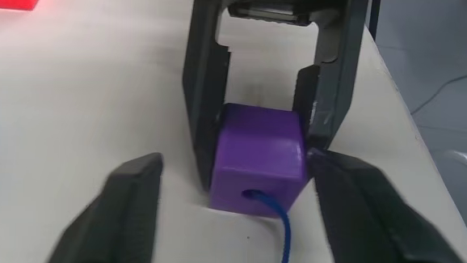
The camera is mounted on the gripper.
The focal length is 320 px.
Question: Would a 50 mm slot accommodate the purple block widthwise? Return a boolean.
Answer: true

